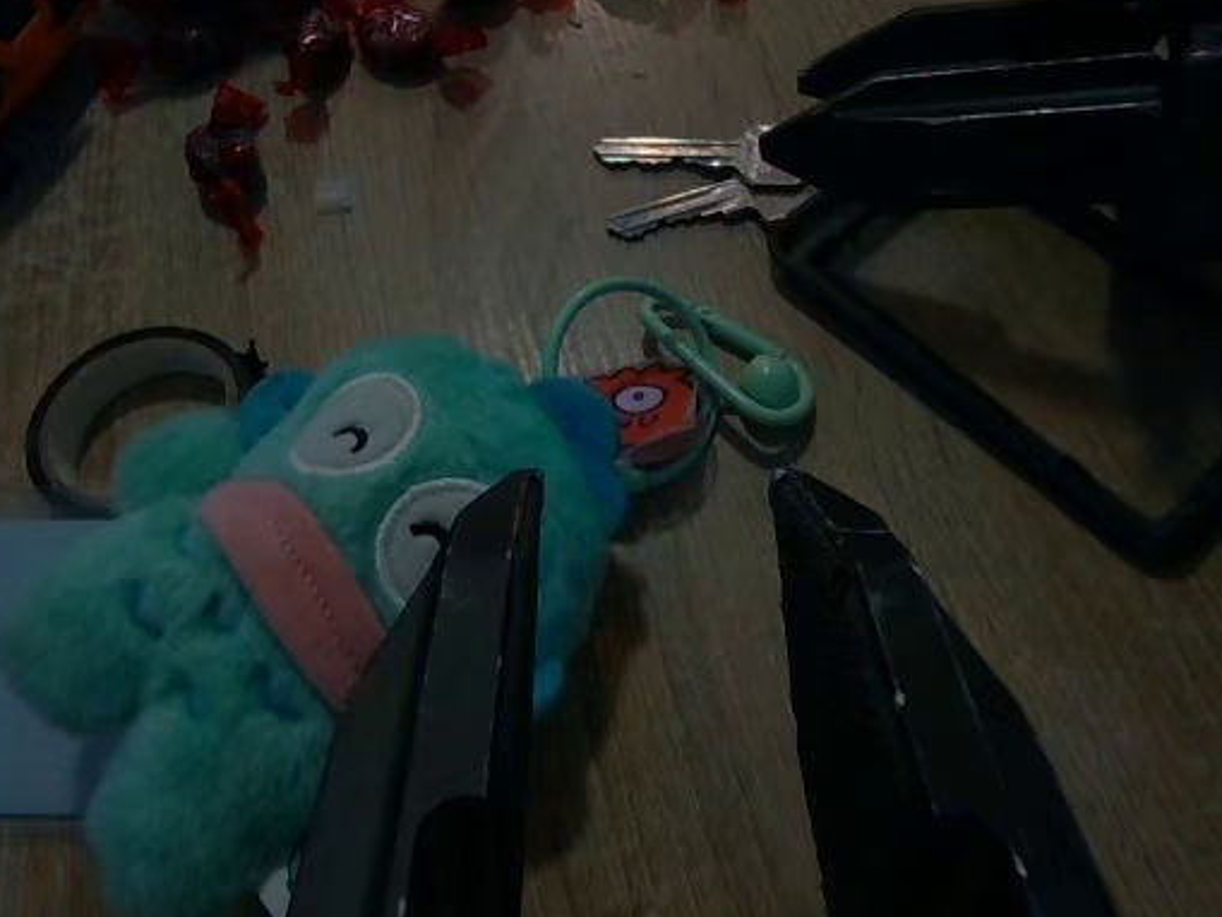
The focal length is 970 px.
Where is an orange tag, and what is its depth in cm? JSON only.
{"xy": [651, 397], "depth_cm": 19.8}
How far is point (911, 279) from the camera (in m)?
0.219
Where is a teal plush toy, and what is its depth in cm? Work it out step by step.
Pixel: (210, 627)
Opposite edges: (98, 731), (604, 400)
Size in pixels = √((604 - 98)² + (731 - 400)²) = 605 px
Actual size ≈ 9.5 cm
Depth = focal length · actual size / size in pixels = 970 · 9.5 / 605 = 15.2 cm
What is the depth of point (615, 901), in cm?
15.7
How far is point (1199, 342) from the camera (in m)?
0.206
